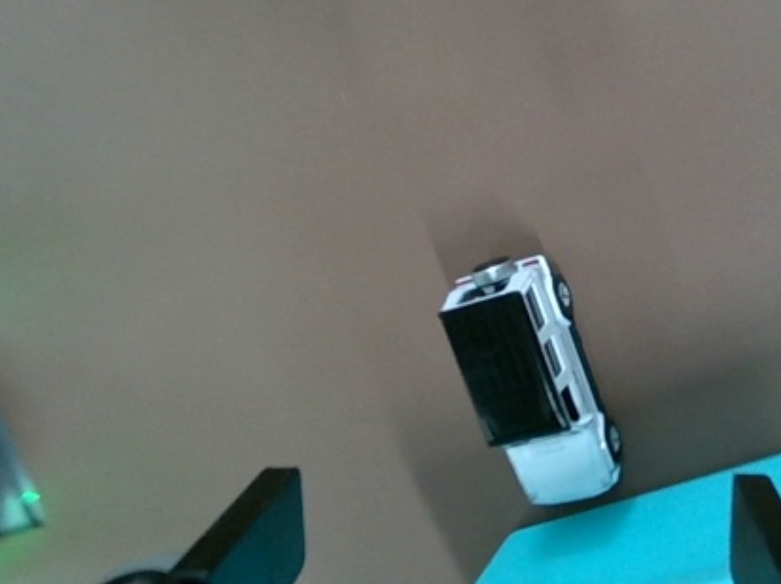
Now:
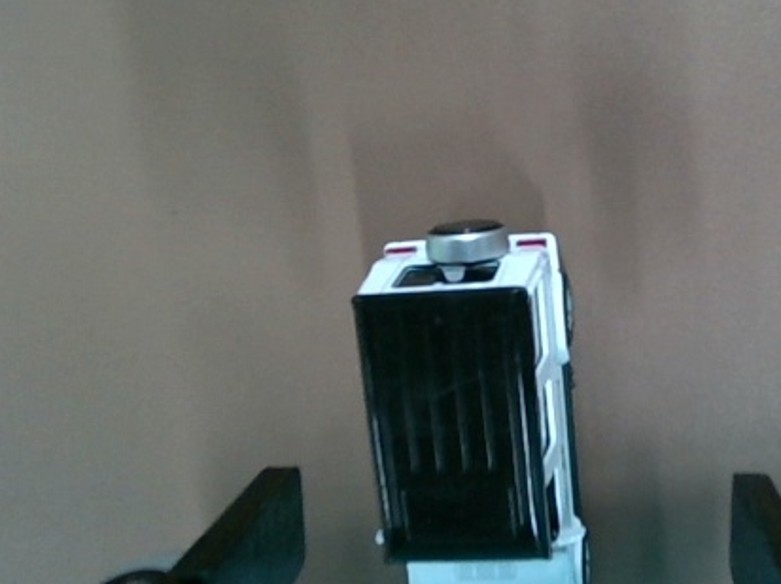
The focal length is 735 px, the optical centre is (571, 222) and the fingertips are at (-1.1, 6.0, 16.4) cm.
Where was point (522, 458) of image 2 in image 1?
[541, 380]
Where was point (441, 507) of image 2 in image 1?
[507, 412]
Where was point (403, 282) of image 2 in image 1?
[463, 300]
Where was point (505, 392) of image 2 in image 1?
[523, 346]
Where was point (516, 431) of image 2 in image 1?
[533, 366]
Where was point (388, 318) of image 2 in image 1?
[456, 320]
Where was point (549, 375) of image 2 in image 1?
[552, 332]
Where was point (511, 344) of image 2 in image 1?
[520, 322]
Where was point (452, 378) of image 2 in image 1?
[496, 344]
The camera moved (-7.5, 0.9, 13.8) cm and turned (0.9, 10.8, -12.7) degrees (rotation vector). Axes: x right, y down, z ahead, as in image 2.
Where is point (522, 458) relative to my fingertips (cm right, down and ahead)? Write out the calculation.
Same point in image 1: (541, 380)
Lens distortion: small
Without the rotation = (541, 380) rotated by (-0.9, -10.8, 12.7) degrees = (363, 371)
Disparity in x = 363 - 522 = -159 px
Pixels from centre = 363 - 571 = -208 px
Depth = (focal length * move right - pixels from centre * move ahead) / disparity = (735 * (-7.5) - (-208) * 13.8) / (-159) = (-5512.5 - (-2870.4)) / (-159) = -2642.1 / (-159) = 16.6 cm
Right of the camera = (x - centre x) * depth / focal length = (522 - 571) * 16.6 / 735 = -1.1 cm
Down from the camera = (y - centre y) * depth / focal length = (458 - 222) * 16.6 / 735 = 5.3 cm
From the fingertips = (right, down, depth) - fingertips = (-1.1, 5.3, 16.6) - (-1.1, 6.0, 16.4) = (0.0, -0.7, 0.2) cm
Between the fingers? yes
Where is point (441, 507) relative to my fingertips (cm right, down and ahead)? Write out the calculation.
Same point in image 1: (507, 412)
Lens distortion: small
Without the rotation = (507, 412) rotated by (-0.9, -10.8, 12.7) degrees = (320, 397)
Disparity in x = 320 - 441 = -121 px
Pixels from centre = 320 - 571 = -251 px
Depth = (focal length * move right - pixels from centre * move ahead) / disparity = (735 * (-7.5) - (-251) * 13.8) / (-121) = (-5512.5 - (-3463.8)) / (-121) = -2048.7 / (-121) = 16.9 cm
Right of the camera = (x - centre x) * depth / focal length = (441 - 571) * 16.9 / 735 = -3.0 cm
Down from the camera = (y - centre y) * depth / focal length = (507 - 222) * 16.9 / 735 = 6.6 cm
From the fingertips = (right, down, depth) - fingertips = (-3.0, 6.6, 16.9) - (-1.1, 6.0, 16.4) = (-1.9, 0.6, 0.5) cm
Between the fingers? yes
